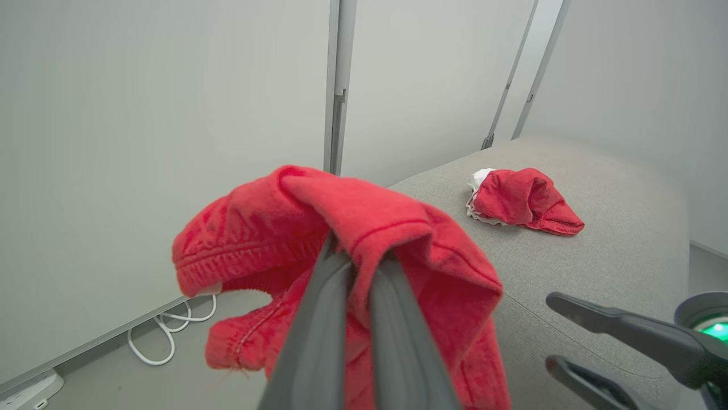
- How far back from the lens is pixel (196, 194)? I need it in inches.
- 21.9 in
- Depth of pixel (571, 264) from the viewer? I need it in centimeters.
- 42.4 cm
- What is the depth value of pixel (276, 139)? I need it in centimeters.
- 63.4 cm
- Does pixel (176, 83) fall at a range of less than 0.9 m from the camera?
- yep
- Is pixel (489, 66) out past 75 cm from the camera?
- yep
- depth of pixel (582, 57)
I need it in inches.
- 44.9 in
